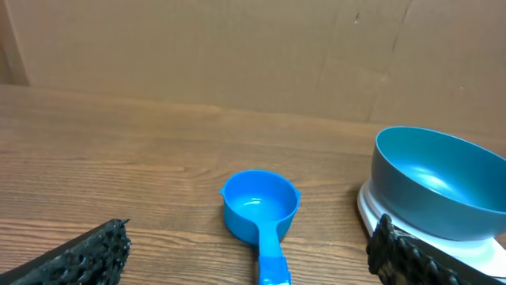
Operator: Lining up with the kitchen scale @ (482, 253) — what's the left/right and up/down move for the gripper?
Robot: Right by 25.6 centimeters / down by 16.4 centimeters.
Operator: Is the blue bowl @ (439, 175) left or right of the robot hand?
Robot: Right.
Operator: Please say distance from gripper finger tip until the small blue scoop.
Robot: ~24.7 centimeters.
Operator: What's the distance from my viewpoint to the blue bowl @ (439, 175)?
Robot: ~36.4 centimeters.
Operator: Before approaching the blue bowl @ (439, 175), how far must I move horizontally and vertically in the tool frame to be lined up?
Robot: Right by 26.6 centimeters / down by 12.9 centimeters.
